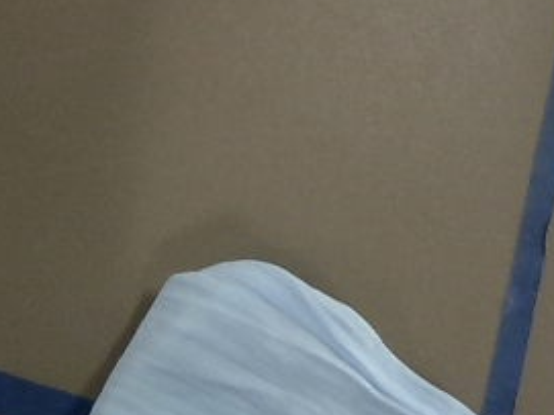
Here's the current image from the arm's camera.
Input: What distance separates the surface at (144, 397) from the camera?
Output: 21.1 centimetres
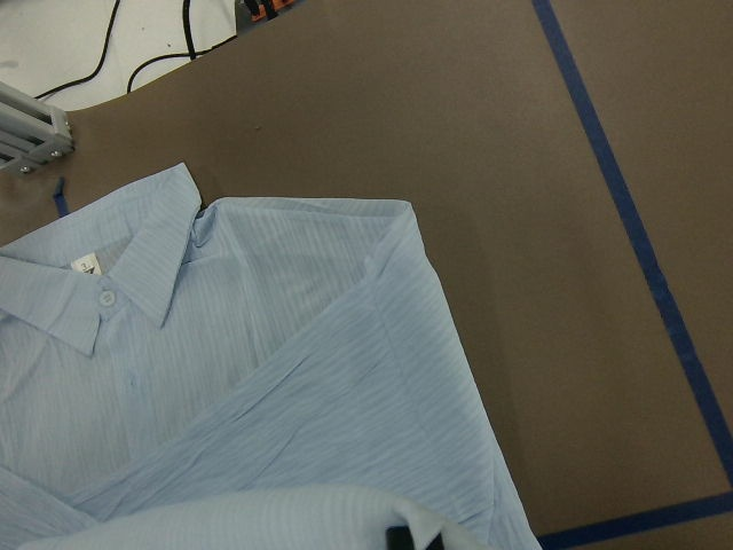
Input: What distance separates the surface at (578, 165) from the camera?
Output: 33.1 centimetres
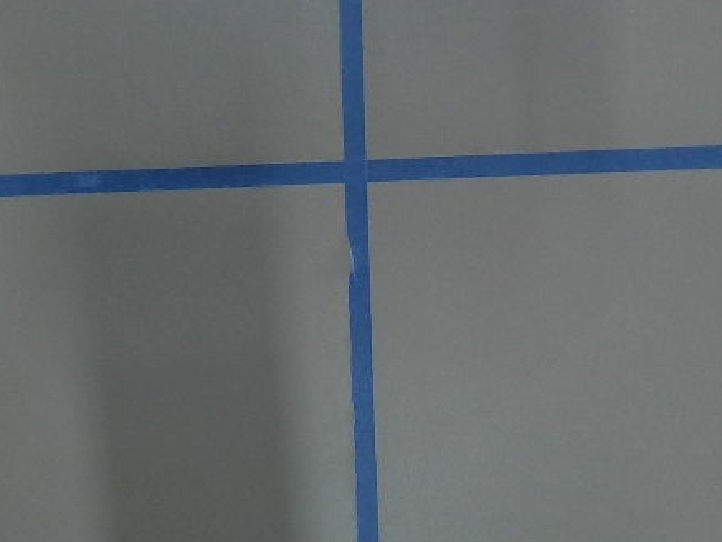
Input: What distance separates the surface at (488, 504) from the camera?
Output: 34.9 centimetres
